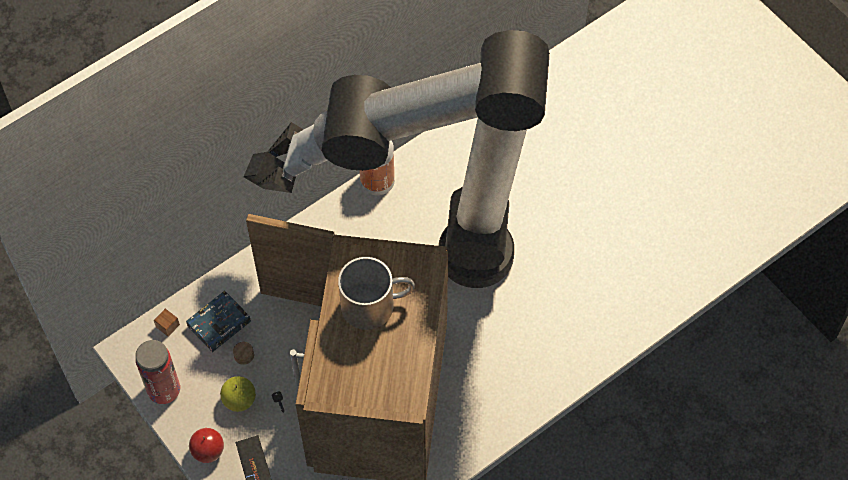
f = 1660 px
1. What distance separates point 466,152 from the camera in feet?
Roughly 10.6 ft
2. At what distance from the camera does the jar @ 157,372 appear in feet?
Roughly 9.4 ft
3. Please tell me the depth of the cylinder @ 243,353 as seen from the camera. I need it in feet.
Roughly 9.9 ft
4. What's the camera's distance to the block @ 261,166 in feet?
Roughly 9.5 ft
5. For this image, is the camera closer to point 740,391 or not, when compared with the cube @ 166,322?
No
6. Would point 794,7 be more than 20 ft from the camera in this shot?
No
7. Which one is farther, camera-wise: point 702,274 or point 347,415?
Point 702,274
